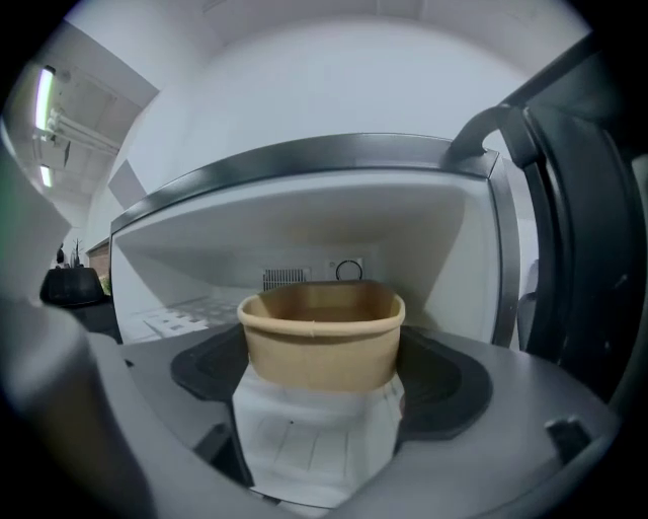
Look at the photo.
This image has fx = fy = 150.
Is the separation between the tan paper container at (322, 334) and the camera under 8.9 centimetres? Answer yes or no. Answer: yes
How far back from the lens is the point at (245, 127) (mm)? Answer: 375 millimetres
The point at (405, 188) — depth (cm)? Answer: 6.0 centimetres
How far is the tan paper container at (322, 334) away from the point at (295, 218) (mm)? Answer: 74 millimetres
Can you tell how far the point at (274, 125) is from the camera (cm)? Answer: 35.9 centimetres
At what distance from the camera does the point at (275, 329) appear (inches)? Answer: 2.4 inches
